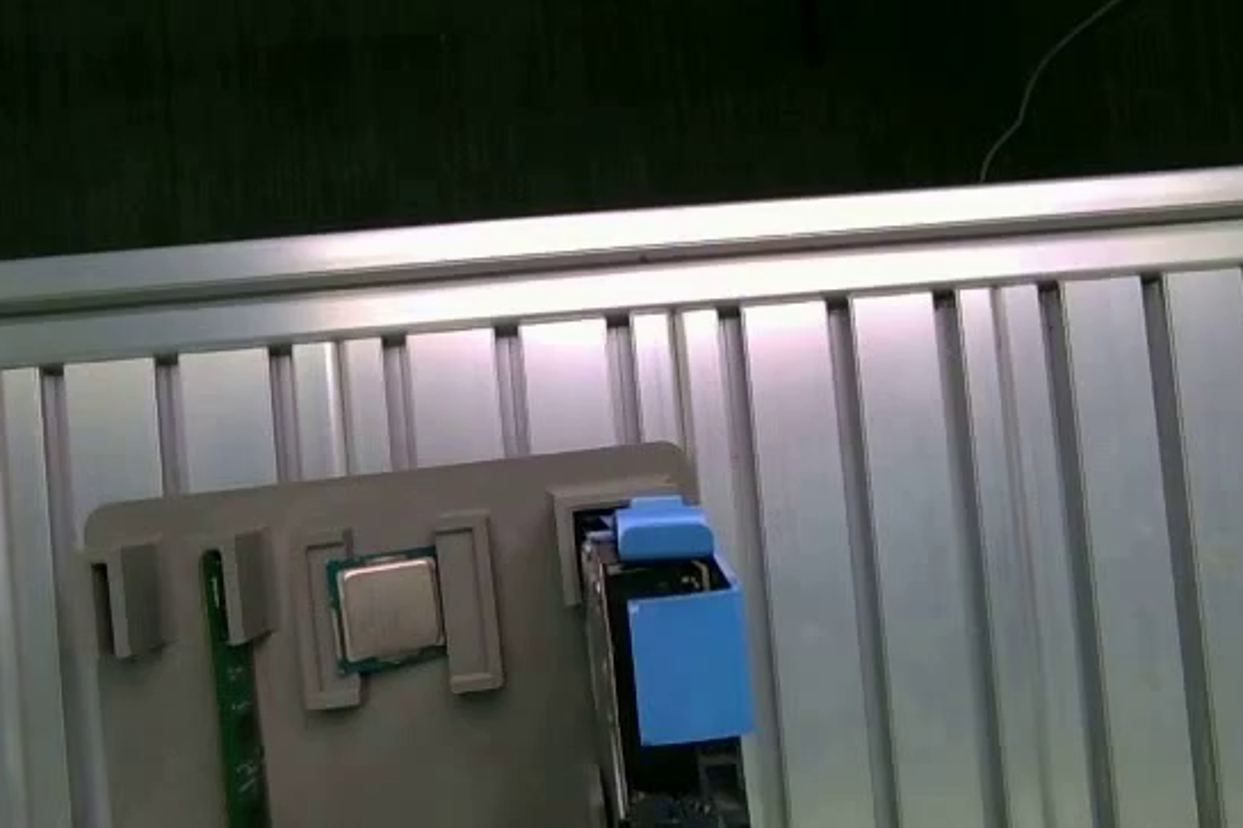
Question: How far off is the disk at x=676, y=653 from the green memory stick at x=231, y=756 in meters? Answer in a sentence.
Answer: The distance separating the green memory stick at x=231, y=756 and the disk at x=676, y=653 is roughly 0.190 m.

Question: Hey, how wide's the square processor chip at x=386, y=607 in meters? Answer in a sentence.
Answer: The width across the square processor chip at x=386, y=607 works out to 0.031 m.

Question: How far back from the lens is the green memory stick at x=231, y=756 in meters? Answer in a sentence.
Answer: Along the camera's viewing axis, the green memory stick at x=231, y=756 is 0.282 m out.

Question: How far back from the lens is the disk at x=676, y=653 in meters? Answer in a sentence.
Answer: The camera sees the disk at x=676, y=653 at a depth of 0.158 m.

